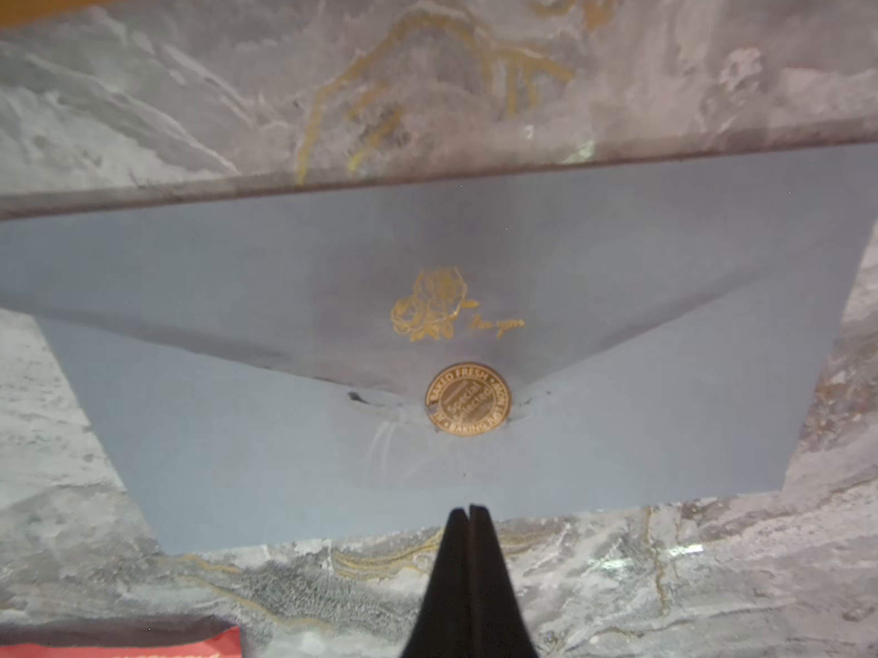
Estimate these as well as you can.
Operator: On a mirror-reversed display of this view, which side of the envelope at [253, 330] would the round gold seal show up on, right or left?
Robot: left
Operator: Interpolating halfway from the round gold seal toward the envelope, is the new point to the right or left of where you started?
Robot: left
